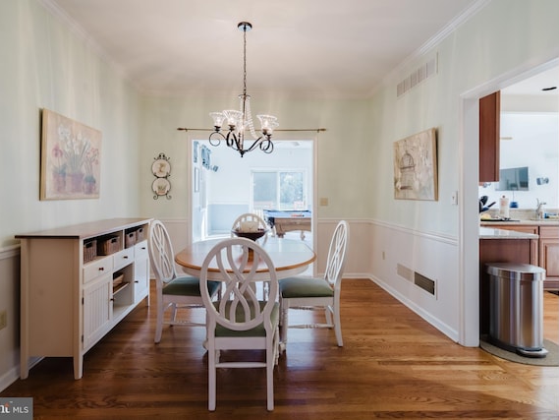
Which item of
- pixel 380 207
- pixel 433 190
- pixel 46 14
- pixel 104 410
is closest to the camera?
pixel 104 410

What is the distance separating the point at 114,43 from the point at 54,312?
2.51 meters

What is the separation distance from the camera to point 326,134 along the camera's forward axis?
4.85 metres

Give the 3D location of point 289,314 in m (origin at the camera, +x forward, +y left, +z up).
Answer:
(3.51, -0.10, -1.08)

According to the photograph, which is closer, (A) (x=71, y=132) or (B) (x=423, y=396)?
(B) (x=423, y=396)

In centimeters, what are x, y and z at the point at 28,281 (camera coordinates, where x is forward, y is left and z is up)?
(217, 160, -46)

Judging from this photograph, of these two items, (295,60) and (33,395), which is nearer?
(33,395)

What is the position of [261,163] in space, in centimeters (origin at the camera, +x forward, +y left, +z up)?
(1013, 53, 138)

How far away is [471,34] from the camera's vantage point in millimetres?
2671

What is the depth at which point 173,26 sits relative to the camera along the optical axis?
2.90m

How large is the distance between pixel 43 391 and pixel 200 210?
210 inches

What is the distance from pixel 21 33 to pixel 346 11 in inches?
91.6

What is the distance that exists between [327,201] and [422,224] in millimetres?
1675

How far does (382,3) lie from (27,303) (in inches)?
128

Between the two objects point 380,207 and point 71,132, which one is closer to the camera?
point 71,132

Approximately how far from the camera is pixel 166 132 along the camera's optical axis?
15.5ft

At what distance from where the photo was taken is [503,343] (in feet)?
8.93

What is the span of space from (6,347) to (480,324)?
3.59 metres

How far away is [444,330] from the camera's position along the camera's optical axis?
3.01 m

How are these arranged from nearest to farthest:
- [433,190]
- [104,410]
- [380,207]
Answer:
[104,410]
[433,190]
[380,207]

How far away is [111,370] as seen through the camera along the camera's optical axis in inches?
92.4

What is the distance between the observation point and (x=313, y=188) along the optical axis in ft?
16.0

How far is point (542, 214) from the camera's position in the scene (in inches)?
193
